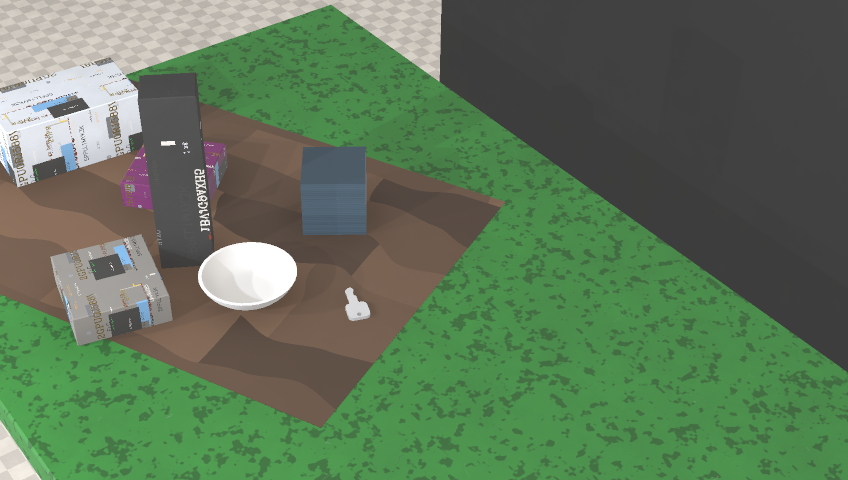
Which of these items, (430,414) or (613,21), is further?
(613,21)

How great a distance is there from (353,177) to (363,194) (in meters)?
0.017

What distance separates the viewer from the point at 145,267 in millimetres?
1089

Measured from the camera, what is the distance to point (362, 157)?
1168 mm

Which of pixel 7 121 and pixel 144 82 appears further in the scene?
pixel 7 121

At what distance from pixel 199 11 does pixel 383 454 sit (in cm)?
232.8

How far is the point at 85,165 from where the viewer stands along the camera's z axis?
124.5cm

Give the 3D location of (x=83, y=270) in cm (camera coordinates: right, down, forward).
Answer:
(-27.6, 2.5, 108.5)

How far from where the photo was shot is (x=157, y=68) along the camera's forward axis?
4.537ft

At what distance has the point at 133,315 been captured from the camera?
3.481 ft

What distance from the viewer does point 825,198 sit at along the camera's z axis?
48.24 inches

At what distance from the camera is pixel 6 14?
10.224 feet

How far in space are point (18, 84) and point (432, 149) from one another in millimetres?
390

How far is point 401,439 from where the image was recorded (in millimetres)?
985

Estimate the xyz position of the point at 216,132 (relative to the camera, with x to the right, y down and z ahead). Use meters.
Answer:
(-0.200, -0.104, 1.292)

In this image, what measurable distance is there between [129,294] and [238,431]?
0.156 meters

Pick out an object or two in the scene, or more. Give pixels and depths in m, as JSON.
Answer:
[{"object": "cube", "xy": [333, 190], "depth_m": 1.141}, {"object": "box", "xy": [176, 167], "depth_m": 1.069}]

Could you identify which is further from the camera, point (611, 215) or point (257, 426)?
point (611, 215)
